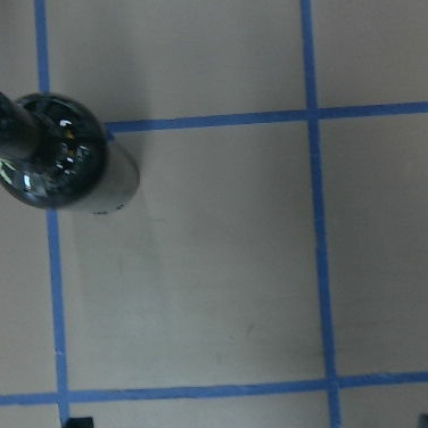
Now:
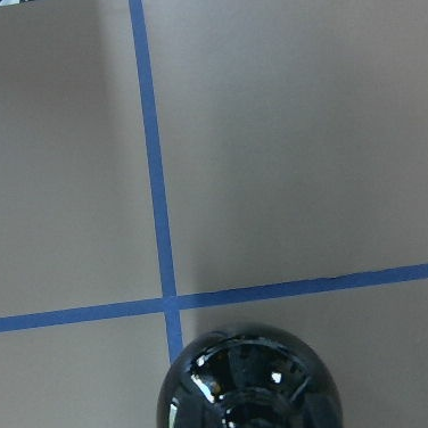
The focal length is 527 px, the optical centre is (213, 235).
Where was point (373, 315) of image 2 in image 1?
[197, 150]
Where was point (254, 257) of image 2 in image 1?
[111, 100]
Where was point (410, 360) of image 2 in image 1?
[221, 185]
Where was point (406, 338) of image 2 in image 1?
[220, 169]
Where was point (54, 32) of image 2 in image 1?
out of view
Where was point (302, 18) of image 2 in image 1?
out of view
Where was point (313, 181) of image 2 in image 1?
[162, 44]
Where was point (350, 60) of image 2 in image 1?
out of view
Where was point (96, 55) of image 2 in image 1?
out of view
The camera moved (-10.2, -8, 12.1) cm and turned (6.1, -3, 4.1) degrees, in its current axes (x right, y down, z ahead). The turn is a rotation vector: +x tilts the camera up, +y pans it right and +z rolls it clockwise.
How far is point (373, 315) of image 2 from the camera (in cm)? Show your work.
Match in image 1: (197, 150)
Lens distortion: small
With the camera's turn undone = (197, 150) rotated by (-6.1, 3, -4.1) degrees = (221, 207)
Parallax in x = 221 - 373 = -152 px
Pixels from centre = 221 - 213 = 8 px
Depth = (focal length · move right - pixels from centre · move ahead) / parallax = (527 · (-10.2) - 8 · 12.1) / (-152) = (-5375.4 - 96.8) / (-152) = -5472.2 / (-152) = 36.0 cm
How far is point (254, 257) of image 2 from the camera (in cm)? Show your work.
Match in image 1: (111, 100)
Lens distortion: small
With the camera's turn undone = (111, 100) rotated by (-6.1, 3, -4.1) degrees = (134, 166)
Parallax in x = 134 - 254 = -120 px
Pixels from centre = 134 - 213 = -79 px
Depth = (focal length · move right - pixels from centre · move ahead) / parallax = (527 · (-10.2) - (-79) · 12.1) / (-120) = (-5375.4 - (-955.9)) / (-120) = -4419.5 / (-120) = 36.8 cm
